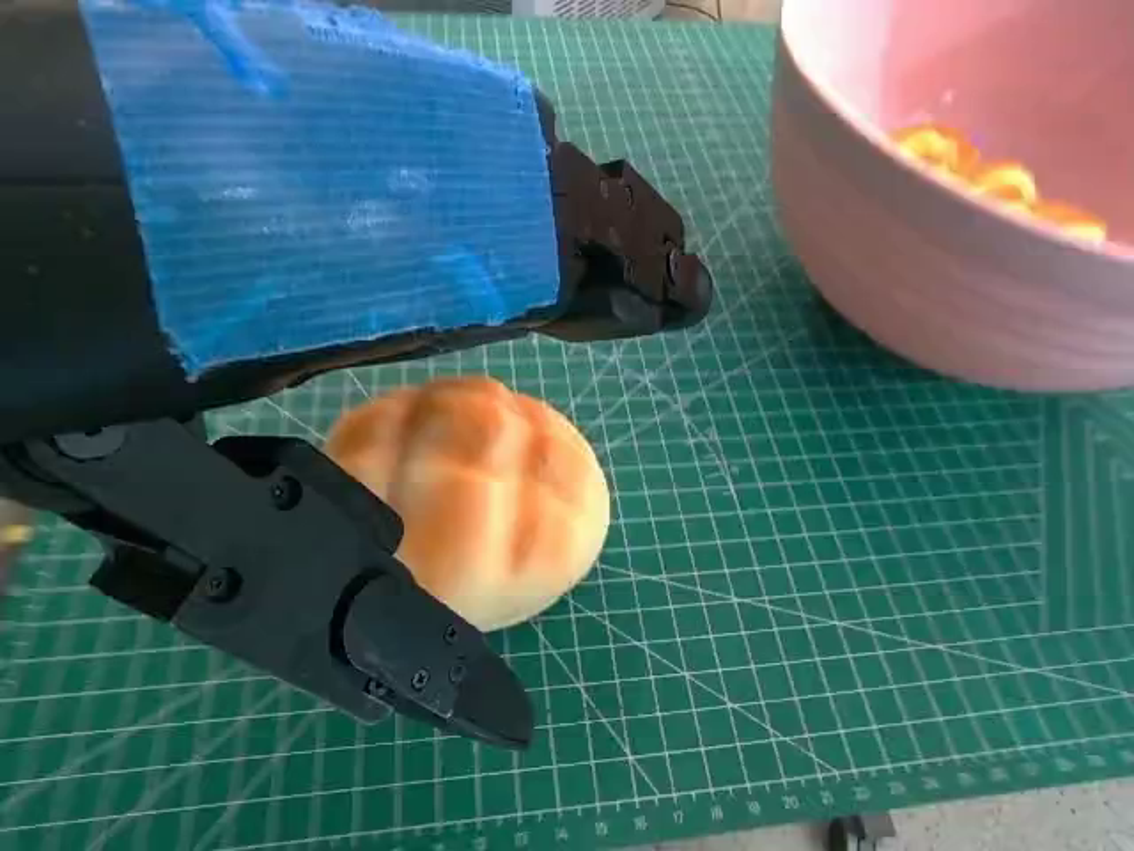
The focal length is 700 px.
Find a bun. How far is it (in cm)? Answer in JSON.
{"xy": [475, 495], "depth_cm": 15.0}
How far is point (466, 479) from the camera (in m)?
0.151
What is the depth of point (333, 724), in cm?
17.4
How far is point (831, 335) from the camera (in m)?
0.272
